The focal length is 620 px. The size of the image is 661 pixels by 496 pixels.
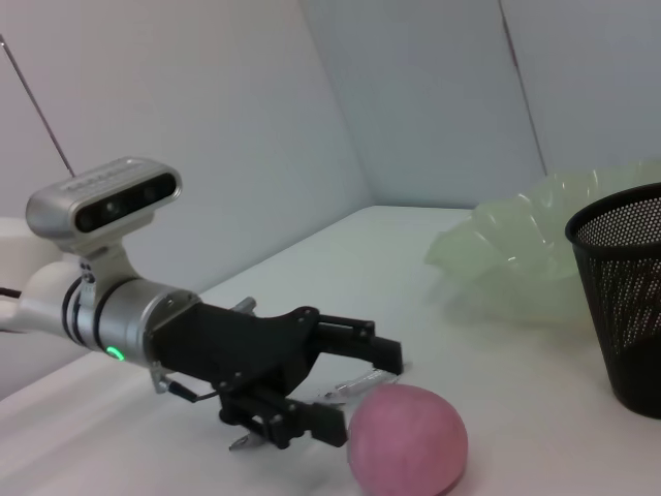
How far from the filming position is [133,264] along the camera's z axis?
84.2cm

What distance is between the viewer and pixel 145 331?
0.388m

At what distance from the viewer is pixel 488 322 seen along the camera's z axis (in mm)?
501

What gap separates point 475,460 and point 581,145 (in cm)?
36.4

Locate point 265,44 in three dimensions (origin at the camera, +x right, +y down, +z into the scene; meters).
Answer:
(-0.102, -0.294, 0.900)

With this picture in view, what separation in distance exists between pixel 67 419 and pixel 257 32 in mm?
566

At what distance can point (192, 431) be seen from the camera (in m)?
0.513

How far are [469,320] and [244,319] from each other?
20.9 cm

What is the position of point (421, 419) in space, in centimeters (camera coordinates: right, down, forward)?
(4.4, 8.8, 32.6)

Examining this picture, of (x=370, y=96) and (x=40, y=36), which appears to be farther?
(x=370, y=96)

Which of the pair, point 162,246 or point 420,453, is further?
point 162,246

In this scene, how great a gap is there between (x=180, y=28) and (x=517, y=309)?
60.5 cm

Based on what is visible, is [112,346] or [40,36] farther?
[40,36]

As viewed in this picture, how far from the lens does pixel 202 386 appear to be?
1.909 feet

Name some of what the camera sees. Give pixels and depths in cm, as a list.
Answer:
- pale green fruit plate (537,249): 57.6 cm
- pink peach (406,441): 32.1 cm

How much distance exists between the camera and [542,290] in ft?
1.439

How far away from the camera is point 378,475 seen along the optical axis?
32.3 cm

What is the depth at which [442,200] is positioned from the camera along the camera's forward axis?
0.844m
